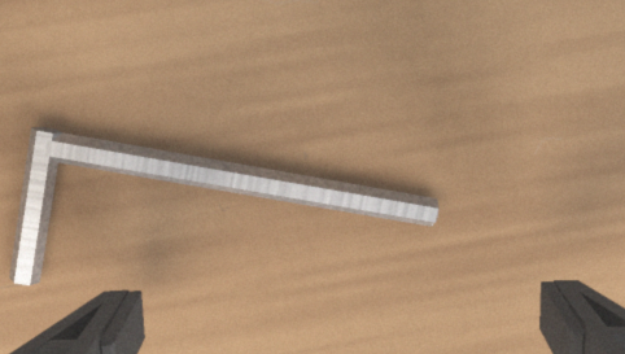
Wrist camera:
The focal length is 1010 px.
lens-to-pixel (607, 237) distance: 0.182 m
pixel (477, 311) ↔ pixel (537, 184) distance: 0.026 m
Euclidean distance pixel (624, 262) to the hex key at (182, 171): 0.082 m
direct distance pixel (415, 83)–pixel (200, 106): 0.037 m
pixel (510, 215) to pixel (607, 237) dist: 0.019 m
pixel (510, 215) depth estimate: 0.179 m
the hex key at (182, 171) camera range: 0.167 m
